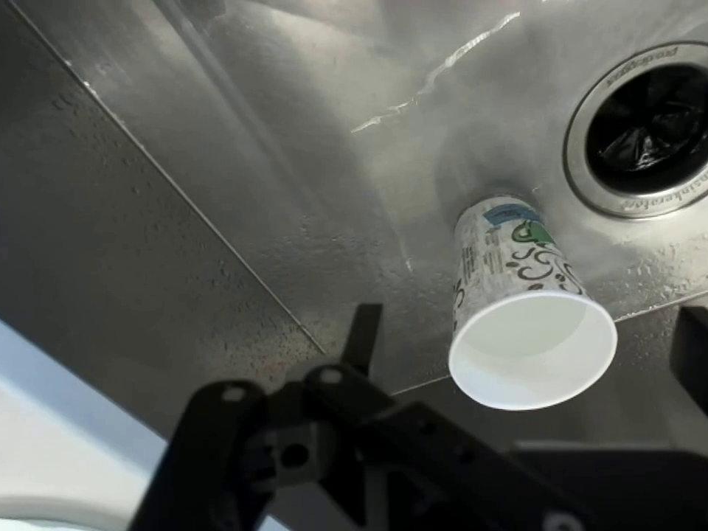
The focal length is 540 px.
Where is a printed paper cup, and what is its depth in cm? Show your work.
Position in the image: (529, 313)
Endpoints: (448, 354), (570, 268)
Apparent size = √((570 − 448)² + (354 − 268)²) = 149 px
Physical size ≈ 7.7 cm
Distance from the camera = focal length × physical size / apparent size = 540 × 7.7 / 149 = 27.9 cm
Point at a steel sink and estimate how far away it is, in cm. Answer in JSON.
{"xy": [303, 243], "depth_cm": 36.4}
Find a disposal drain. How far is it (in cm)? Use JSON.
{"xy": [658, 133], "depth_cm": 33.9}
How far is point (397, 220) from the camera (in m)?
0.358
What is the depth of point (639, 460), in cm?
9.4
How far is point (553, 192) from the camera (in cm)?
35.1
